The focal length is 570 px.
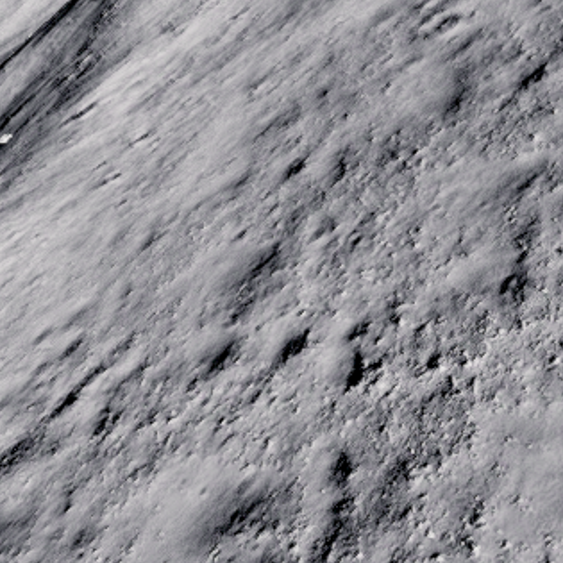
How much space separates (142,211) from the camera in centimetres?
1252

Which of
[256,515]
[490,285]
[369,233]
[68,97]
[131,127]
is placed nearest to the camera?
[256,515]

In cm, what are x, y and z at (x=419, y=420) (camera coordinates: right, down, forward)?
(153, 159, 676)

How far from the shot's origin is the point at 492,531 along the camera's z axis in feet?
18.7

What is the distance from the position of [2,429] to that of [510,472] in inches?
317

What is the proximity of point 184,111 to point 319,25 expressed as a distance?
155 inches

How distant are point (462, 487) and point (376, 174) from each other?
5.42 m

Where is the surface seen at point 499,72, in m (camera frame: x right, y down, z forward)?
(3.63, -3.55, 10.15)

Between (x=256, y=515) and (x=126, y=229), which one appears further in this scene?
(x=126, y=229)

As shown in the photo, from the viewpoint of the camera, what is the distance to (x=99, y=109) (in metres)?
17.4

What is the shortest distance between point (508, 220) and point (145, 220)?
7297 mm

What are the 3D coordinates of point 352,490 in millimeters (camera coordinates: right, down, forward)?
(758, 2322, 6497)

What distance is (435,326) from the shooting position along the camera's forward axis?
7485 millimetres

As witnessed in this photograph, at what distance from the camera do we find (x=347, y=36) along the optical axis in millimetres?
13311

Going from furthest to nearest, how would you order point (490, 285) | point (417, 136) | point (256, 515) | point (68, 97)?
point (68, 97) → point (417, 136) → point (490, 285) → point (256, 515)

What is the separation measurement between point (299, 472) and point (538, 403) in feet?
8.96

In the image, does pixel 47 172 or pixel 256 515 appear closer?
pixel 256 515

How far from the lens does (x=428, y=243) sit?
8378 millimetres

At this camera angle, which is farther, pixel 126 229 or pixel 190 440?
pixel 126 229

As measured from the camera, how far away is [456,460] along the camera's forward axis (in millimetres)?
6291

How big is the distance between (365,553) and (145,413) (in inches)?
155

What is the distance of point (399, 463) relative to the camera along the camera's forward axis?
6.50m

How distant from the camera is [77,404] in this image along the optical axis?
9277 mm
